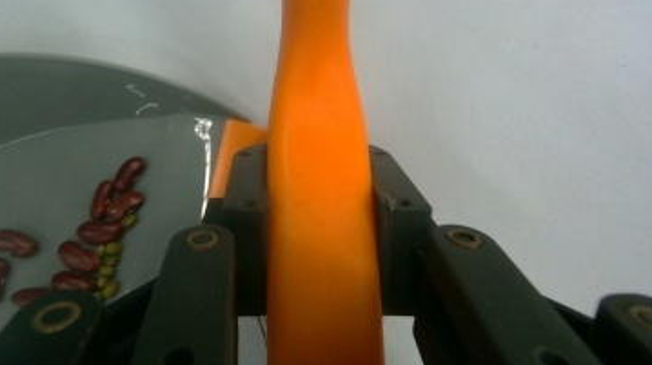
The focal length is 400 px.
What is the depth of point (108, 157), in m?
0.15
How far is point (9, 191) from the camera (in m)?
0.15
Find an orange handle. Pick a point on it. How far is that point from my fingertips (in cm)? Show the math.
Where the fingertips would meet: at (304, 177), depth ≈ 11.2 cm
Orange handle: at (324, 302), depth ≈ 7.4 cm
Forward = object depth − fingertip depth = 7.4 − 11.2 = -3.8 cm
Right of the fingertips ≈ 0.1 cm
Down from the fingertips ≈ 2.1 cm
Total distance = √(forward² + right² + down²) = √((-3.8)² + 0.1² + 2.1²) = 4.3 cm
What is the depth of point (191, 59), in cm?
16.3
